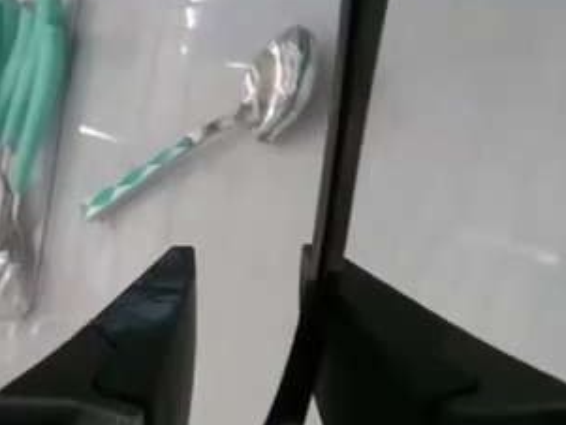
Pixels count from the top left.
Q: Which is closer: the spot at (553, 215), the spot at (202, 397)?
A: The spot at (553, 215).
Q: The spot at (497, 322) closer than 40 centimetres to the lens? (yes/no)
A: Yes.
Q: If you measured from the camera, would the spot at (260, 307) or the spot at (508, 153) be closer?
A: The spot at (508, 153).
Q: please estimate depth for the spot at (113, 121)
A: 32.8 centimetres.
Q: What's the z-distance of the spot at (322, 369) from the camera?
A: 9.3 centimetres.
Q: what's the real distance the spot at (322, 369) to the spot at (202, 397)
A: 18.3 centimetres.
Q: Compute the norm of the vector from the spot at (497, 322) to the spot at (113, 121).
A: 22.6 centimetres.
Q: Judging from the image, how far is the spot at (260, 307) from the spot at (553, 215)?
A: 11.2 centimetres.
